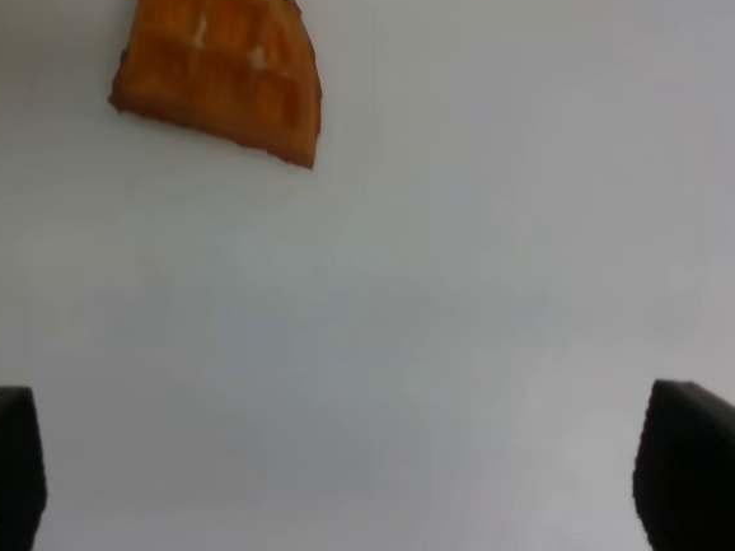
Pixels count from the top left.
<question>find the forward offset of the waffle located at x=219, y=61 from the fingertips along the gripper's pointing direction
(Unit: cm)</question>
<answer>20.0 centimetres</answer>
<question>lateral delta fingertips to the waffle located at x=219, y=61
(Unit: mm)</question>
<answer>38 millimetres to the left</answer>
